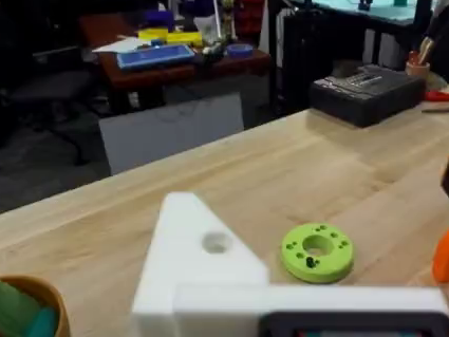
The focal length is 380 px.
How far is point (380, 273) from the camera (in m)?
0.460
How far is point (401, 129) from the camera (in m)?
0.799
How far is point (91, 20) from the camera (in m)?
2.438
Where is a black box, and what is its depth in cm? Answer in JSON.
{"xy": [361, 98], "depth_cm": 79.0}
